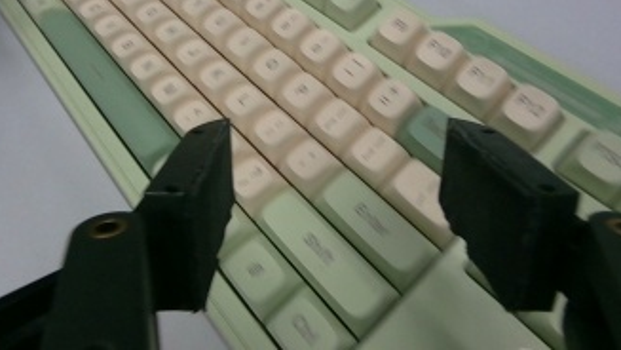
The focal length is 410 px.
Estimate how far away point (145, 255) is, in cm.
6.1
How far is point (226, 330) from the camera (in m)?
0.128
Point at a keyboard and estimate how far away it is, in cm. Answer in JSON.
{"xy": [188, 21], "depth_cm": 19.9}
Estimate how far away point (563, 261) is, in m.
0.070
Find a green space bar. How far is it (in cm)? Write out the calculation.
Location: (135, 120)
Opposite edges: (90, 98), (122, 72)
Span in pixels = √((122 − 90)² + (98 − 72)²) = 41 px
Actual span ≈ 1.8 cm
Depth = focal length × actual span / span in pixels = 410 × 1.8 / 41 = 18.0 cm
